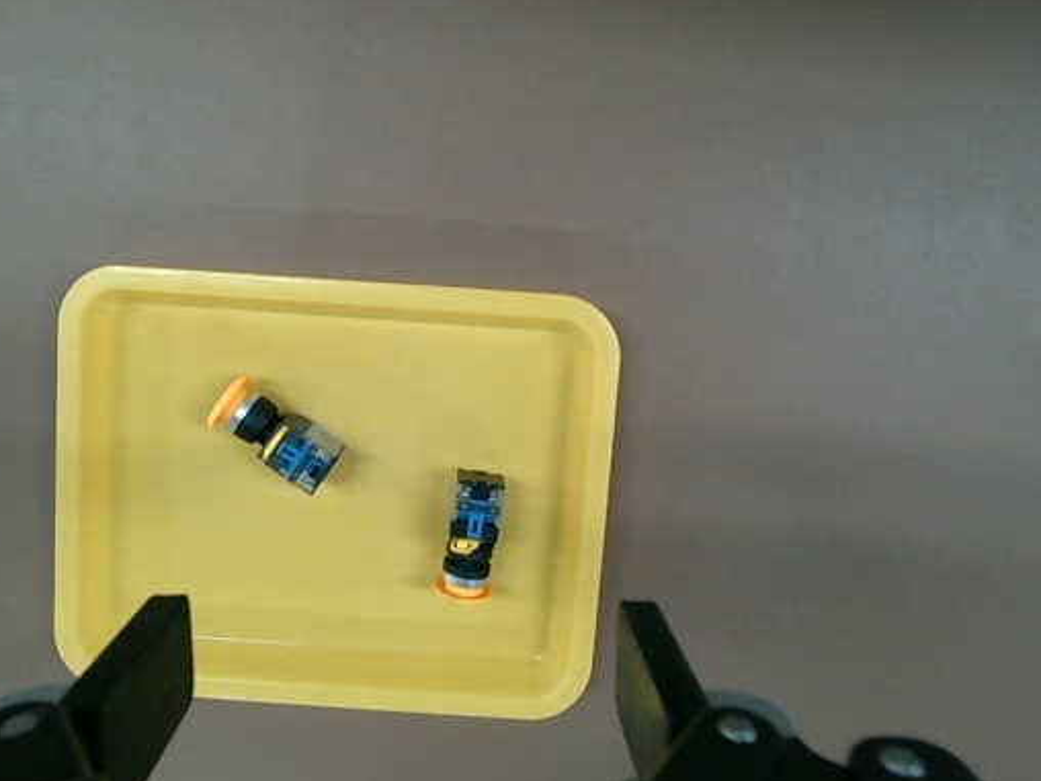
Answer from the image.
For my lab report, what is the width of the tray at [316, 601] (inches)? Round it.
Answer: Around 13 inches
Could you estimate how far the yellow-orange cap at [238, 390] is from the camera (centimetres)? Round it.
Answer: Around 49 centimetres
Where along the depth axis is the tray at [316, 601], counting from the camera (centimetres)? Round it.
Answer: Around 51 centimetres
